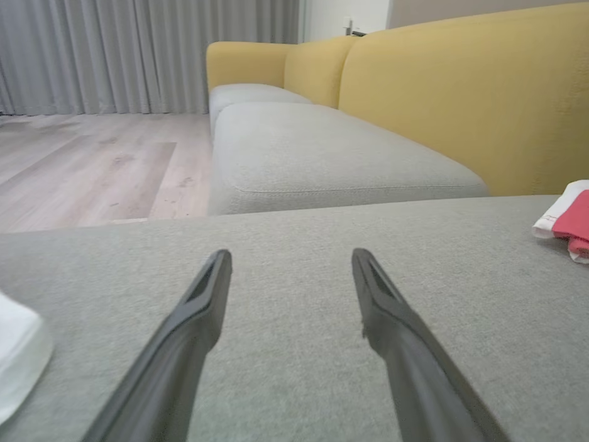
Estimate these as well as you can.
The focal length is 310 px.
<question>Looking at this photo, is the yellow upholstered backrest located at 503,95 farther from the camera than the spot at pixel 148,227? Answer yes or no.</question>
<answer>yes</answer>
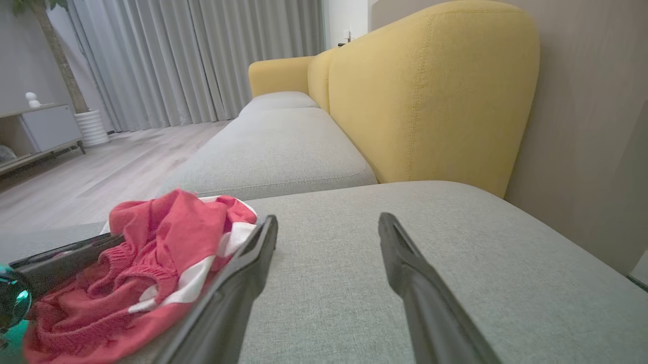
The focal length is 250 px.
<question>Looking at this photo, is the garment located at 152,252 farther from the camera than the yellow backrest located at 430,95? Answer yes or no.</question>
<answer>no</answer>
